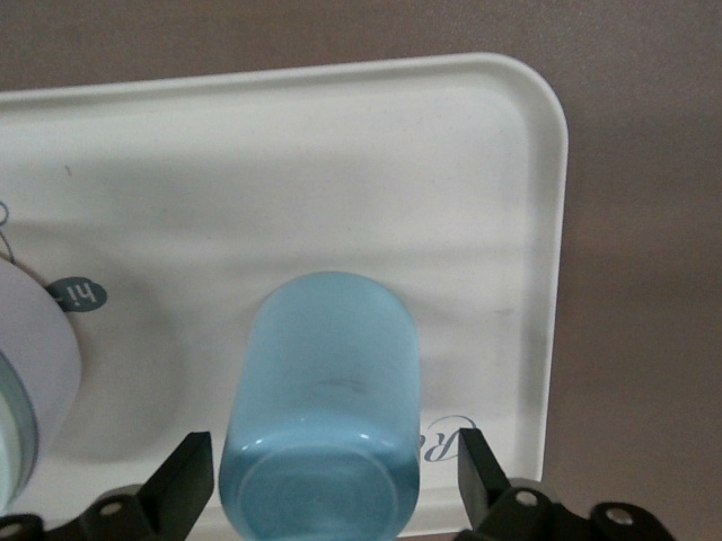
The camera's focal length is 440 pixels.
Measure the sideways offset of the beige tray at [486, 135] from the jaws. [cm] Number only. Count left as positive.
-5.6
To aim at the light blue cup at [322, 406], where should the TCP go, across and up or down in cm? Number only. Count left and up as positive.
(+0.1, +3.2)
Forward gap along the gripper's axis between gripper tips and the beige tray at [486, 135] in cm? Number only.
1.0
